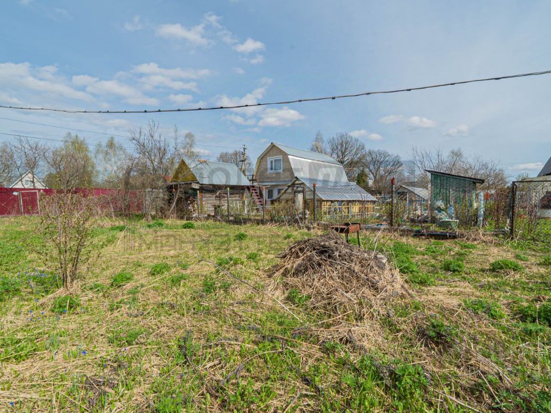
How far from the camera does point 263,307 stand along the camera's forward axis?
428 cm

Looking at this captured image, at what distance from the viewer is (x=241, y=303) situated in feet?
14.4

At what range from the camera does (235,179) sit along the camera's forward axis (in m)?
22.4

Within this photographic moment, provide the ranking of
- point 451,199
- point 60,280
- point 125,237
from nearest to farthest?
1. point 60,280
2. point 125,237
3. point 451,199

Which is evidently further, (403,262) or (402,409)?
(403,262)

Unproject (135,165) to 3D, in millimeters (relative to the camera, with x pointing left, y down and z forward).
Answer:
(9255, -2713, 19834)

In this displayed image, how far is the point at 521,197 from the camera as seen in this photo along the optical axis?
1036 centimetres

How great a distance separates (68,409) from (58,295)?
8.97ft

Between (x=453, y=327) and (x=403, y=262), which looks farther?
(x=403, y=262)

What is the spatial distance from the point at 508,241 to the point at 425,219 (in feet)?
24.9

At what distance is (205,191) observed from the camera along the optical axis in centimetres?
2041

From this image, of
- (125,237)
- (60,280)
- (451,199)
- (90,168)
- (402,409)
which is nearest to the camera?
(402,409)

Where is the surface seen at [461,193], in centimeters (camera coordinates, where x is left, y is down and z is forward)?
(-988, -72, 1629)

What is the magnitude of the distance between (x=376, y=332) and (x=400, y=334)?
25cm

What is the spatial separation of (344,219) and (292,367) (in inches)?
542

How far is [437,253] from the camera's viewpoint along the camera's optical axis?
7.94m

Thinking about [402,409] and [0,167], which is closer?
[402,409]

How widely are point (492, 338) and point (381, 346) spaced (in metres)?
1.24

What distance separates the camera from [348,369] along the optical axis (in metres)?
2.82

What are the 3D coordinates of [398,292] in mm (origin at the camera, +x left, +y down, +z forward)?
(-1791, 1251, 4455)

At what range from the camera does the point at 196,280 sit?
5468 millimetres

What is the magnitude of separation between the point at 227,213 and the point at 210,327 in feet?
47.4

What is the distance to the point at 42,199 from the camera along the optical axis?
464cm
